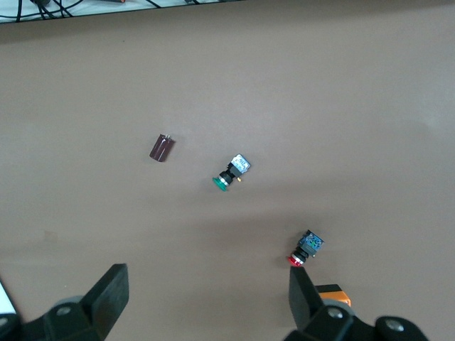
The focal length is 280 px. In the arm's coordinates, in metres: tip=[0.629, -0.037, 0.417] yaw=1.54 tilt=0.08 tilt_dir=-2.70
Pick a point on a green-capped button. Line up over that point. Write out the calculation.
Green-capped button: pixel (230, 173)
Going straight down, the gripper lands at: (229, 191)
Offset right in the picture ~ 0.003 m
Offset up in the picture ~ 0.038 m
Picture right, in the arm's axes = (cos(yaw), sin(yaw)) = (cos(1.54), sin(1.54)) = (0.031, 1.000)
Picture up, in the arm's axes = (-sin(yaw), cos(yaw)) = (-1.000, 0.031)
Move = offset right * picture right + offset up * picture up = 0.003 * (0.031, 1.000) + 0.038 * (-1.000, 0.031) = (-0.038, 0.004) m
Target = tip + move = (0.629, -0.037) + (-0.038, 0.004) = (0.591, -0.033) m
Distance to move = sqrt((-0.038)**2 + 0.004**2) = 0.038 m
Lined up to begin with (within 0.02 m)? 0.038 >= 0.02, so no
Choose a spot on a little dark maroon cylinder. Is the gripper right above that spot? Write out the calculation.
Little dark maroon cylinder: pixel (161, 148)
Going straight down, the gripper lands at: (229, 191)
Offset right in the picture ~ -0.135 m
Offset up in the picture ~ 0.092 m
Picture right, in the arm's axes = (cos(yaw), sin(yaw)) = (cos(1.54), sin(1.54)) = (0.031, 1.000)
Picture up, in the arm's axes = (-sin(yaw), cos(yaw)) = (-1.000, 0.031)
Move = offset right * picture right + offset up * picture up = -0.135 * (0.031, 1.000) + 0.092 * (-1.000, 0.031) = (-0.096, -0.132) m
Target = tip + move = (0.629, -0.037) + (-0.096, -0.132) = (0.533, -0.169) m
Distance to move = sqrt((-0.096)**2 + (-0.132)**2) = 0.163 m
Lined up (within 0.02 m)? 0.163 >= 0.02, so no
